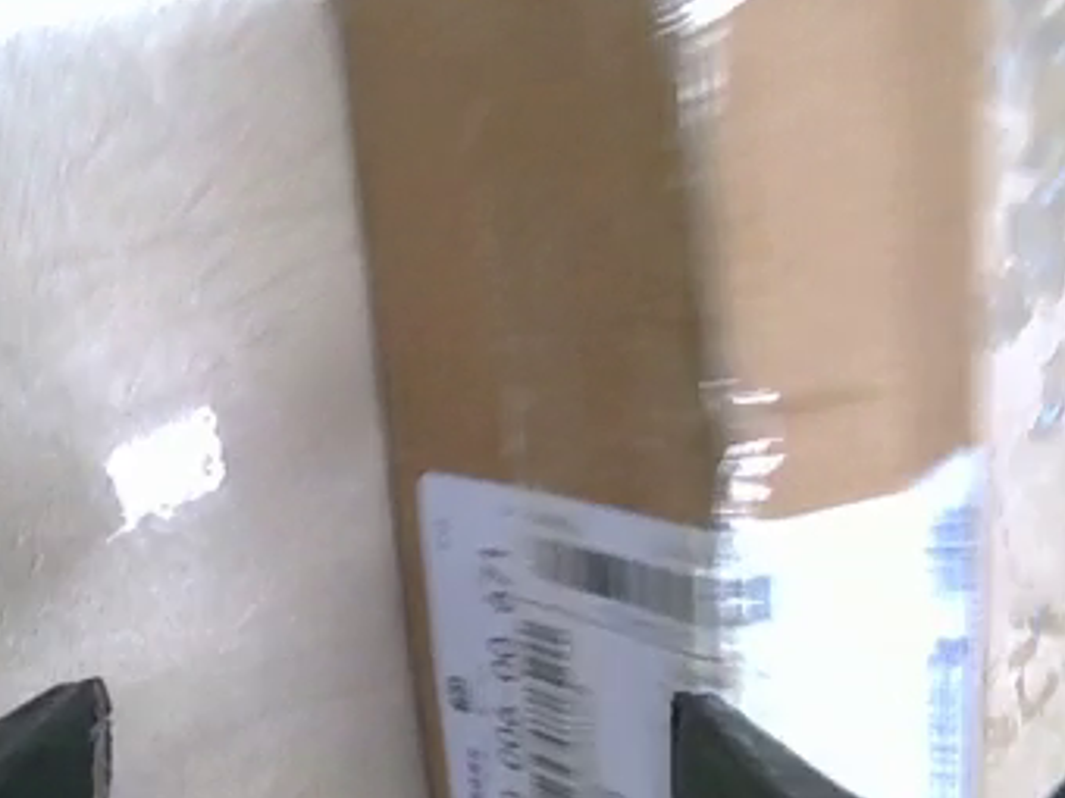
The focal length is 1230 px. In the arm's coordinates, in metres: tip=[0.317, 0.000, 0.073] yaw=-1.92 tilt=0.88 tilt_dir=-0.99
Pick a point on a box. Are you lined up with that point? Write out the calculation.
Box: at (671, 126)
Spot straight below the gripper: (168, 607)
Offset right in the picture ≈ 0.037 m
Offset up in the picture ≈ 0.071 m
Picture right, in the arm's axes = (cos(yaw), sin(yaw)) = (cos(-1.92), sin(-1.92)) = (-0.342, -0.940)
Picture up, in the arm's axes = (-sin(yaw), cos(yaw)) = (0.940, -0.342)
Move = offset right × picture right + offset up × picture up = 0.037 × (-0.342, -0.940) + 0.071 × (0.940, -0.342) = (0.054, -0.059) m
Goal = tip + move = (0.317, 0.000) + (0.054, -0.059) = (0.371, -0.059) m
Distance to move = √(0.054² + (-0.059)²) = 0.080 m
Lined up (within 0.02 m)? 0.080 ≥ 0.02, so no
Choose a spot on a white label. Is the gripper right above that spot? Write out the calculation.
White label: at (581, 614)
Spot straight below the gripper: (168, 607)
Offset right in the picture ≈ 0.048 m
Offset up in the picture ≈ 0.002 m
Picture right, in the arm's axes = (cos(yaw), sin(yaw)) = (cos(-1.92), sin(-1.92)) = (-0.342, -0.940)
Picture up, in the arm's axes = (-sin(yaw), cos(yaw)) = (0.940, -0.342)
Move = offset right × picture right + offset up × picture up = 0.048 × (-0.342, -0.940) + 0.002 × (0.940, -0.342) = (-0.015, -0.046) m
Goal = tip + move = (0.317, 0.000) + (-0.015, -0.046) = (0.302, -0.046) m
Distance to move = √((-0.015)² + (-0.046)²) = 0.048 m
Lined up (within 0.02 m)? 0.048 ≥ 0.02, so no
